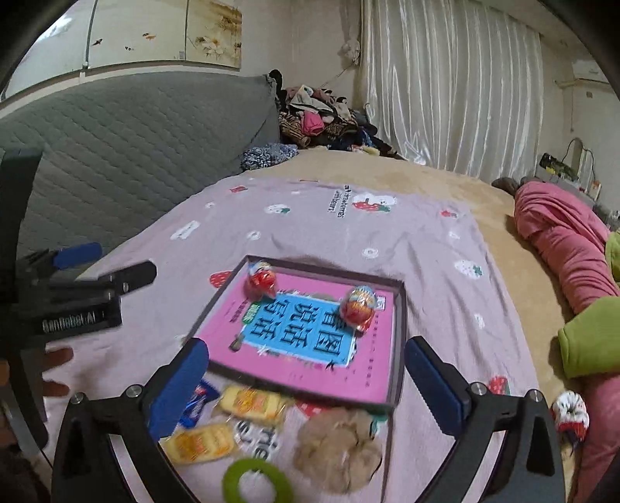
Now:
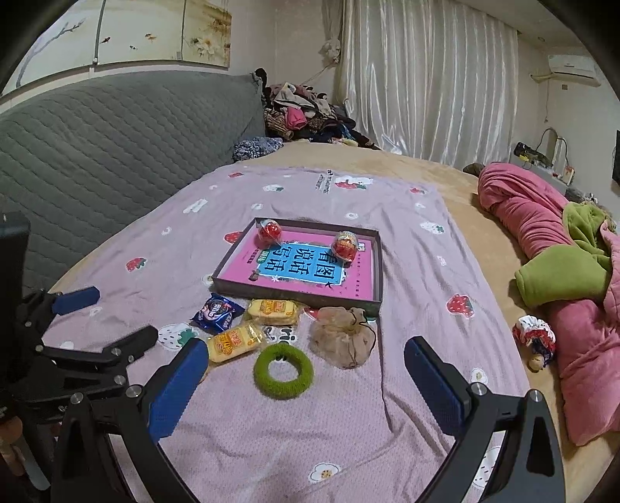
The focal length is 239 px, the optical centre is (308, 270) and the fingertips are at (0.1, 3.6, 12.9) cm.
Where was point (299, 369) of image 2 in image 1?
[278, 490]
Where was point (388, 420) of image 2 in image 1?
out of view
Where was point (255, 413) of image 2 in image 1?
out of view
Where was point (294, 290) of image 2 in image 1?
[284, 374]
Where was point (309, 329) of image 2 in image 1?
[297, 434]
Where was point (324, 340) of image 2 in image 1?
[313, 458]
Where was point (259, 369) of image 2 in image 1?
[228, 484]
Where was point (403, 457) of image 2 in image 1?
out of view
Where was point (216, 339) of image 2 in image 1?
[177, 441]
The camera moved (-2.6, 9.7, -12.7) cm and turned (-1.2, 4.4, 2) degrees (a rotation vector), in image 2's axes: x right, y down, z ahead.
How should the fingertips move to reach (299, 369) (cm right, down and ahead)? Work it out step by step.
In image 1: (278, 490)
Lens distortion: too large to triangulate
Estimated depth ≈ 29.9 cm
Right of the camera ≈ -1.1 cm
Down from the camera ≈ 13.3 cm
Offset = (right, down, depth) - fingertips = (-1.1, 13.3, 29.9) - (0.1, 3.6, 12.9) = (-1.2, 9.7, 17.0) cm
Between the fingers? no
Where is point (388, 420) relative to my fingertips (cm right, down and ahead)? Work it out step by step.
In image 1: out of view, so can't triangulate
Estimated depth ≈ 24.1 cm
Right of the camera ≈ 9.9 cm
Down from the camera ≈ 18.6 cm
Offset = (right, down, depth) - fingertips = (9.9, 18.6, 24.1) - (0.1, 3.6, 12.9) = (9.8, 15.0, 11.2) cm
Between the fingers? no
